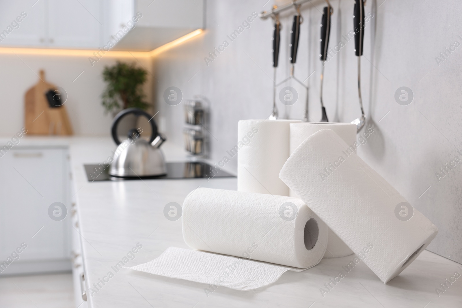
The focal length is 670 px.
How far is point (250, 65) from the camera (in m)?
2.008
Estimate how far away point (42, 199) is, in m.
2.787
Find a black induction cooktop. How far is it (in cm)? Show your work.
Pixel: (171, 171)
Edges: (86, 173), (233, 175)
Size in the image = √((233 - 86)² + (175 - 173)²) = 147 px
Actual size ≈ 46.2 cm
Distance from the camera = focal length × actual size / size in the image = 670 × 46.2 / 147 = 210.6 cm
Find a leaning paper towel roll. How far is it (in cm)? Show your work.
Pixel: (357, 204)
Edges: (299, 147), (414, 258)
Size in the image = √((414 - 299)² + (258 - 147)²) = 160 px
Actual size ≈ 26.2 cm
Distance from the camera = focal length × actual size / size in the image = 670 × 26.2 / 160 = 109.7 cm
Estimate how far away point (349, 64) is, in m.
1.466
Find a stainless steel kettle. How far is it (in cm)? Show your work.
Pixel: (137, 150)
Edges: (130, 108), (141, 176)
Size in the image = √((141 - 130)² + (176 - 108)²) = 69 px
Actual size ≈ 20.8 cm
Distance from the camera = focal length × actual size / size in the image = 670 × 20.8 / 69 = 202.0 cm
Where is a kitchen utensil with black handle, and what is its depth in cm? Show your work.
Pixel: (324, 51)
Edges: (322, 121), (325, 7)
Size in the image = √((325 - 322)² + (121 - 7)²) = 114 px
Actual size ≈ 25.7 cm
Distance from the camera = focal length × actual size / size in the image = 670 × 25.7 / 114 = 151.0 cm
